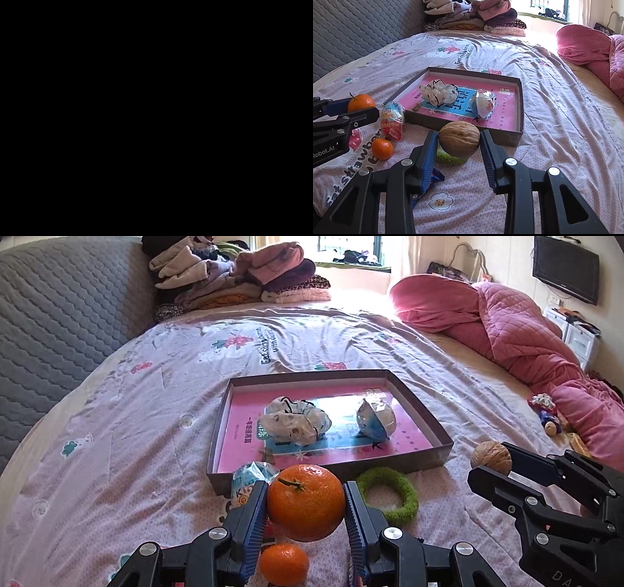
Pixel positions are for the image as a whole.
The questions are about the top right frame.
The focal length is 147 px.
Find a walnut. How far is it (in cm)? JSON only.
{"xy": [459, 138], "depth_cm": 10.7}
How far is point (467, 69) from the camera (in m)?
0.523
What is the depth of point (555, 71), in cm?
50.9
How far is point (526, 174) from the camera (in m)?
0.061
